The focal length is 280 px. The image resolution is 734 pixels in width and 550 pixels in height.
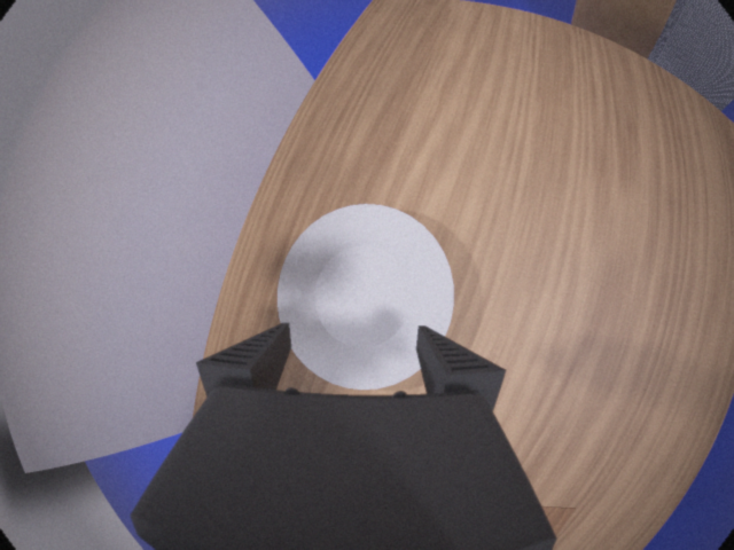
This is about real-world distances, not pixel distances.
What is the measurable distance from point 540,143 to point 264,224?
0.904 ft

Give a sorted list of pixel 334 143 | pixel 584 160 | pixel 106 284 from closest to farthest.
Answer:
pixel 584 160 < pixel 334 143 < pixel 106 284

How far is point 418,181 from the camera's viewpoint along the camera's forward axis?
22.2cm

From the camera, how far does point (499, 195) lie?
0.20m

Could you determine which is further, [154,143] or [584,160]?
[154,143]

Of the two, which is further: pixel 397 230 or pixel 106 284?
pixel 106 284

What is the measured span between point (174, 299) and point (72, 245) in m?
0.25

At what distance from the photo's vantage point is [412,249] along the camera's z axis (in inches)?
8.12

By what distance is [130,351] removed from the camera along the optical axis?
1.247 ft

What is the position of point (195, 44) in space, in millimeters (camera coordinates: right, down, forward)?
(-285, -384, 282)

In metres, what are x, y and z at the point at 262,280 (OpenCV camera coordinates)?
(-0.103, 0.005, 0.259)

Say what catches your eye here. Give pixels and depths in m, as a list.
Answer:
- plate (364, 295): 0.221 m

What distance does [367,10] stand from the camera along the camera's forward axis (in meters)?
0.27

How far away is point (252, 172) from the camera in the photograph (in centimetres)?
54.4

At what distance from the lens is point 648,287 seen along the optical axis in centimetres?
14.8

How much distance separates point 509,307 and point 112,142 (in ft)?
1.73

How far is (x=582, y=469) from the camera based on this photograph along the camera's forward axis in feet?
0.48

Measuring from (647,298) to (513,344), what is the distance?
0.446ft
